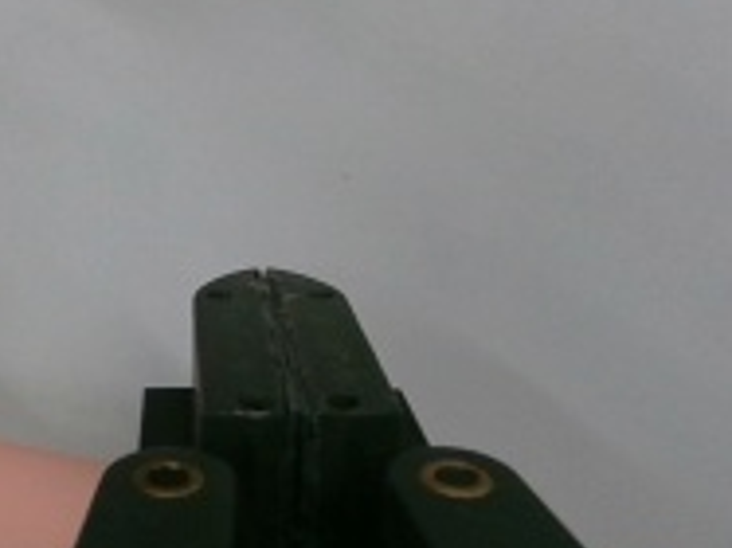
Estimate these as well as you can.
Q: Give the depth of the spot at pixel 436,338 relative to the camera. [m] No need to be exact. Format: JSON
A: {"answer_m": 0.14}
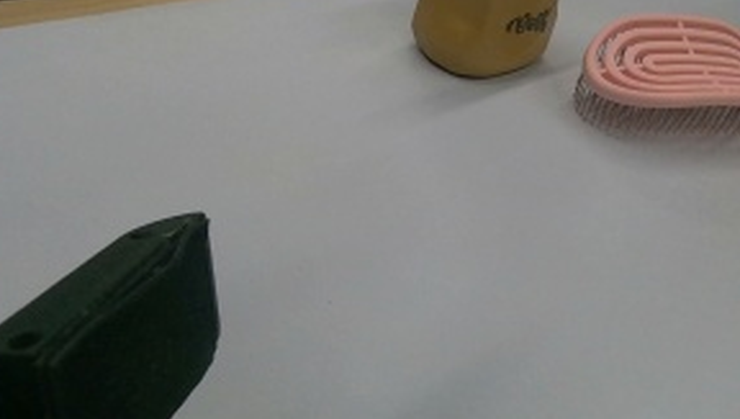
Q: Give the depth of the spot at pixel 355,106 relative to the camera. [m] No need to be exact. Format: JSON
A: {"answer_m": 0.29}
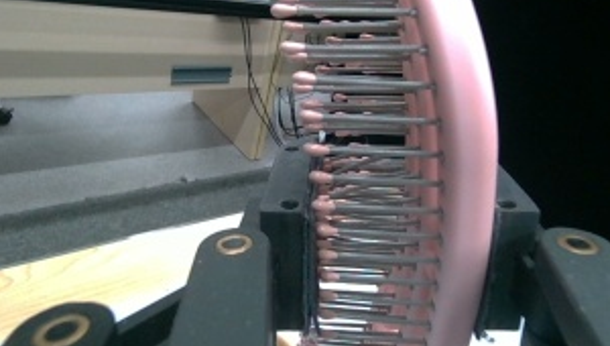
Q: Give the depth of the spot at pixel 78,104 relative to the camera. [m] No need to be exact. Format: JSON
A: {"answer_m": 1.91}
